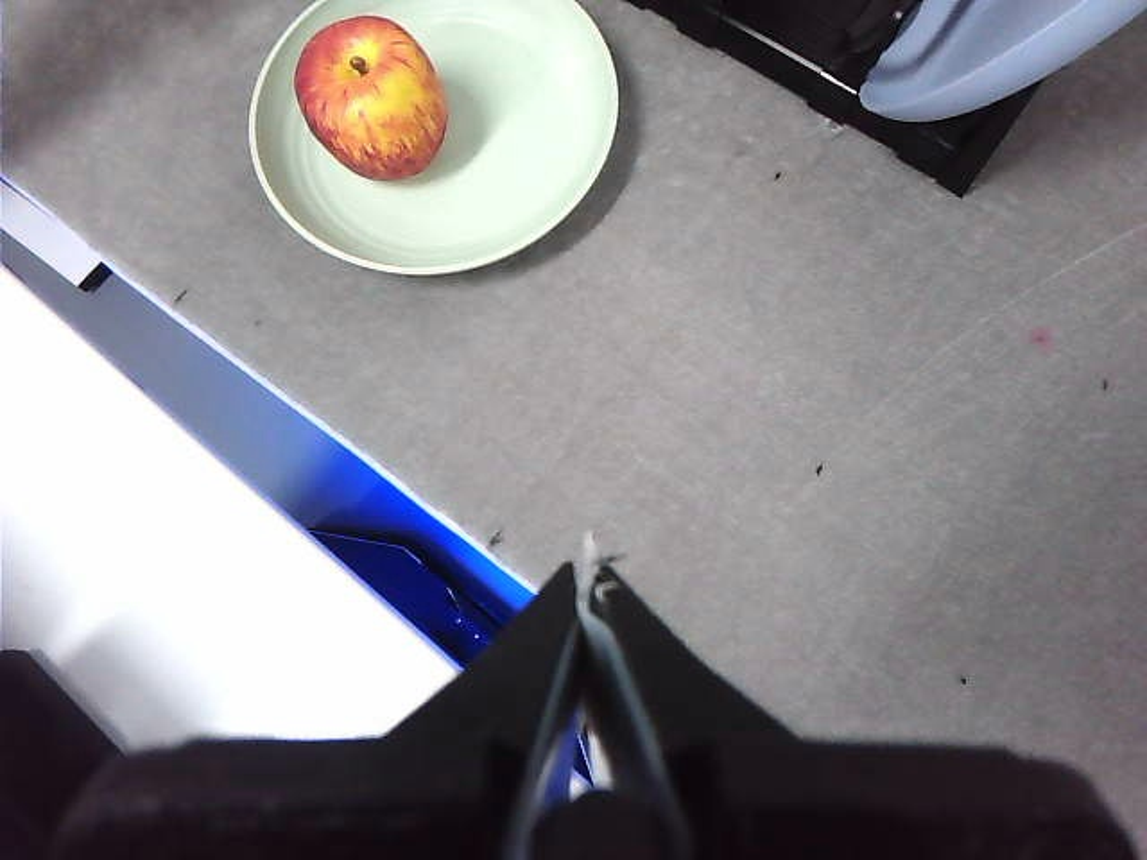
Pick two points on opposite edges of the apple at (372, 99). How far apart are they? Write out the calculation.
Physical size ≈ 6.7 cm
Endpoints: (312, 130), (434, 69)
Size in pixels = √((434 - 312)² + (130 - 69)²) = 136 px
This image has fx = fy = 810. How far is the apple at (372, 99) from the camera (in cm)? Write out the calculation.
Distance from the camera = focal length · physical size / size in pixels = 810 · 6.7 / 136 = 39.9 cm
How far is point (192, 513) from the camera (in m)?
0.398
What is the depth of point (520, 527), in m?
0.396
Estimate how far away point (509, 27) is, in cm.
46.8
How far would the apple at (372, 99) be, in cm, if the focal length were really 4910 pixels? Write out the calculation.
Distance from the camera = focal length · physical size / size in pixels = 4910 · 6.7 / 136 = 241.9 cm
